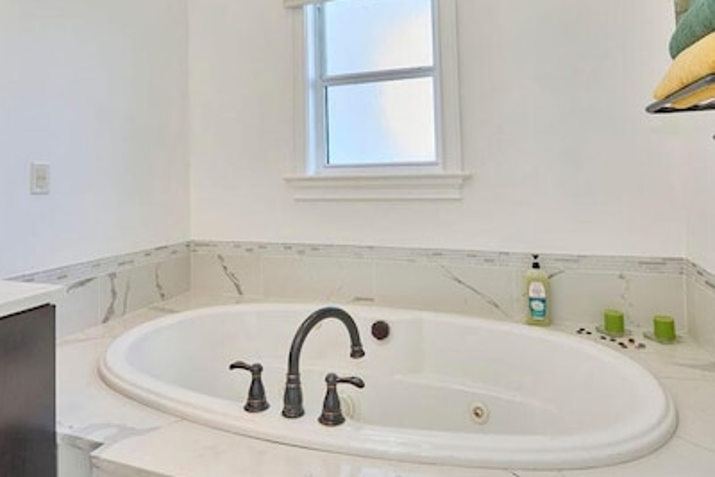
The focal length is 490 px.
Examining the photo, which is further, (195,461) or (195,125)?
(195,125)

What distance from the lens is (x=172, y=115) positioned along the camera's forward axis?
2236 mm

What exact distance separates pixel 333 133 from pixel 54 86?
3.74ft

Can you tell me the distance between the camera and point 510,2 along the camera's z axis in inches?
73.4

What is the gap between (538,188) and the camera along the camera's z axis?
192 cm

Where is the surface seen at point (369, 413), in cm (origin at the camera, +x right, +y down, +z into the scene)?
(4, 63, 187)

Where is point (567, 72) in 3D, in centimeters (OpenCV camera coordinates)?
(79, -64, 183)

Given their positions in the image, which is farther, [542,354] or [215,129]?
[215,129]

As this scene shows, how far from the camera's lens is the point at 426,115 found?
6.87 feet

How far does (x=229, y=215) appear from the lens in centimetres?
234

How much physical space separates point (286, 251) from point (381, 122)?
2.40 feet

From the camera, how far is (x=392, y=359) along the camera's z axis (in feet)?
6.23

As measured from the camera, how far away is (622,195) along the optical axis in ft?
6.01

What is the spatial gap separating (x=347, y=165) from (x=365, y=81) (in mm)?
393

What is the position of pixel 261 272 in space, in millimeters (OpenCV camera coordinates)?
(-455, 150, 2294)

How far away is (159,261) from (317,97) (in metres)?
1.04

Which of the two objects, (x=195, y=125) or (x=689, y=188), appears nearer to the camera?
(x=689, y=188)

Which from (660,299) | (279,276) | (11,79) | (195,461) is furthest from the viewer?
(279,276)

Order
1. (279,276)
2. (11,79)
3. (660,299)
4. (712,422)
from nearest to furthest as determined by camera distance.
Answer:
(712,422) → (11,79) → (660,299) → (279,276)

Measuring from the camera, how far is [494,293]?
6.54 feet

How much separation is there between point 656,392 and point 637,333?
640 millimetres

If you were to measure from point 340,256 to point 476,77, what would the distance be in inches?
37.4

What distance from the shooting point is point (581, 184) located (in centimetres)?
187
